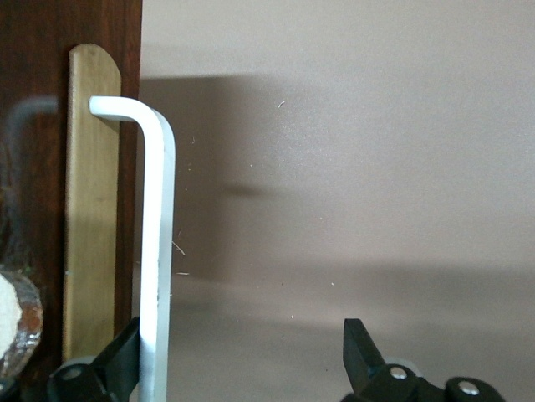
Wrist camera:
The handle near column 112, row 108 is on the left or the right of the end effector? Left
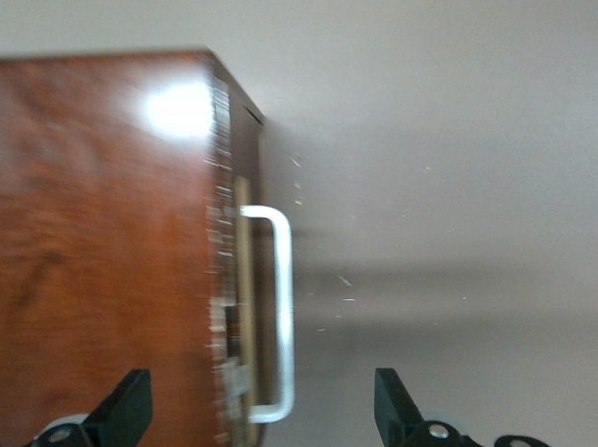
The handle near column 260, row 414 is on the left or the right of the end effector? Left
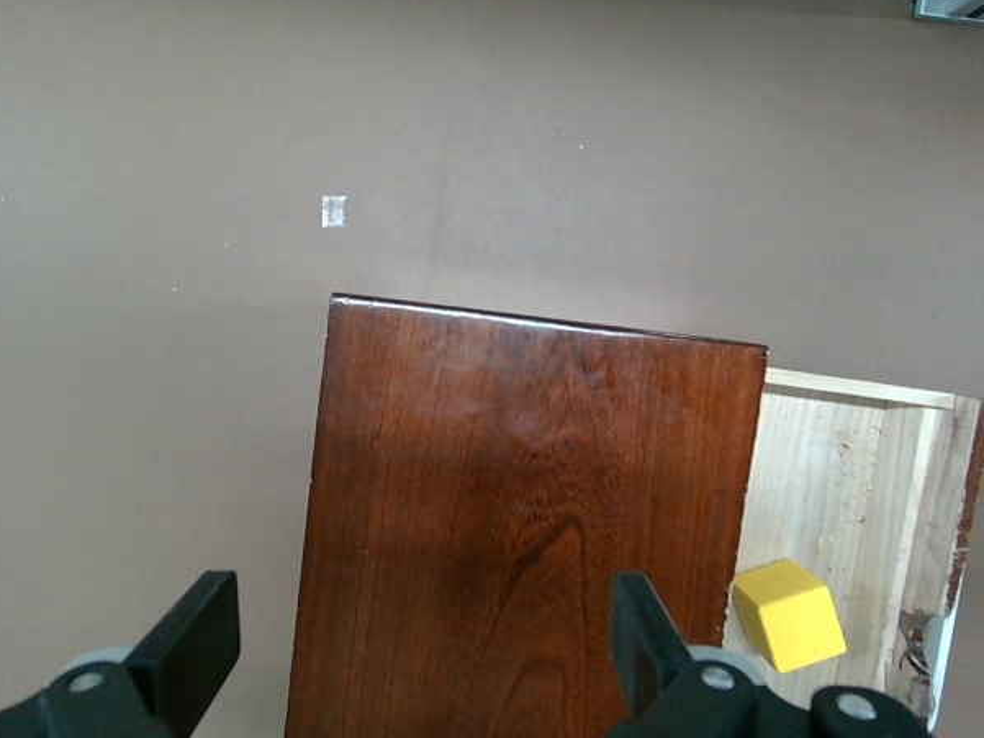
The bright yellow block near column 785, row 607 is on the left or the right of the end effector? Right
